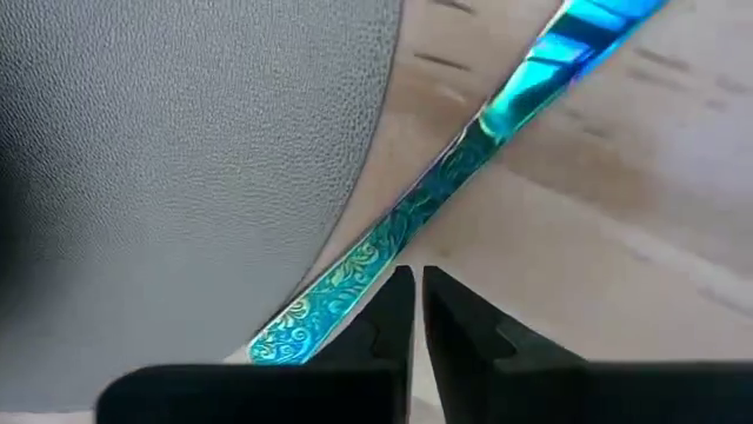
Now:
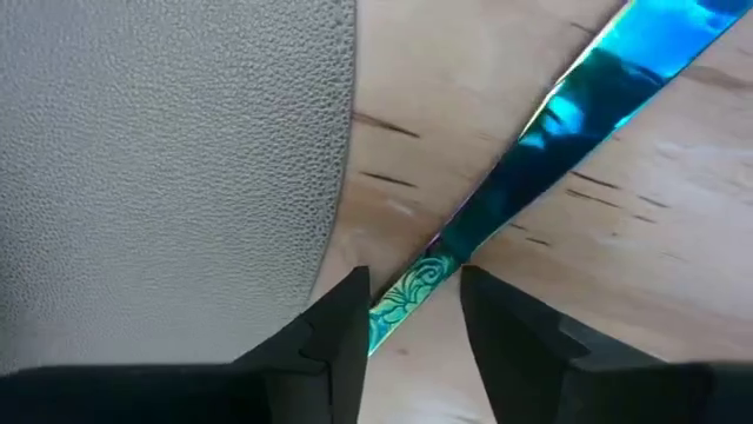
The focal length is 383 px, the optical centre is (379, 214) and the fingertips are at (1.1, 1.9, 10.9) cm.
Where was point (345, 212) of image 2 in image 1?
[394, 101]
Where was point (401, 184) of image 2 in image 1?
[452, 66]
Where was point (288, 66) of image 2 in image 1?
out of view
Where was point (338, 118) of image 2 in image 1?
out of view
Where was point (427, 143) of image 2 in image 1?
[481, 20]
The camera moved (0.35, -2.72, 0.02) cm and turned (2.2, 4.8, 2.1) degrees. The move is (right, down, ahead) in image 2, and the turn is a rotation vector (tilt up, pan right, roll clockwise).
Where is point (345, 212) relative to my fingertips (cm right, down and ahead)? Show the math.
Match in image 1: (394, 101)
Lens distortion: small
Corrected for the turn = (394, 101) rotated by (-2.2, -4.8, -2.1) degrees = (358, 117)
Disparity in y = 117 - 212 = -95 px
Pixels from centre = 117 - 214 = -97 px
Depth = (focal length × move down - pixels from centre × move ahead) / disparity = (383 × (-2.72) - (-97) × 0.02) / (-95) = (-1041.76 - (-1.94)) / (-95) = -1039.82 / (-95) = 10.9 cm
Right of the camera = (x - centre x) × depth / focal length = (345 - 379) × 10.9 / 383 = -1.0 cm
Down from the camera = (y - centre y) × depth / focal length = (212 - 214) × 10.9 / 383 = -0.1 cm
Offset = (right, down, depth) - fingertips = (-1.0, -0.1, 10.9) - (1.1, 1.9, 10.9) = (-2.1, -2.0, 0.0) cm
Would the fingertips close on that exact spot? maybe
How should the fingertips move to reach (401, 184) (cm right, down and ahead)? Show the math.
Match in image 1: (452, 66)
Lens distortion: small
Corrected for the turn = (452, 66) rotated by (-2.2, -4.8, -2.1) degrees = (413, 82)
Disparity in y = 82 - 184 = -102 px
Pixels from centre = 82 - 214 = -132 px
Depth = (focal length × move down - pixels from centre × move ahead) / disparity = (383 × (-2.72) - (-132) × 0.02) / (-102) = (-1041.76 - (-2.64)) / (-102) = -1039.12 / (-102) = 10.2 cm
Right of the camera = (x - centre x) × depth / focal length = (401 - 379) × 10.2 / 383 = 0.6 cm
Down from the camera = (y - centre y) × depth / focal length = (184 - 214) × 10.2 / 383 = -0.8 cm
Offset = (right, down, depth) - fingertips = (0.6, -0.8, 10.2) - (1.1, 1.9, 10.9) = (-0.5, -2.7, -0.7) cm
Would the fingertips close on that exact spot? no
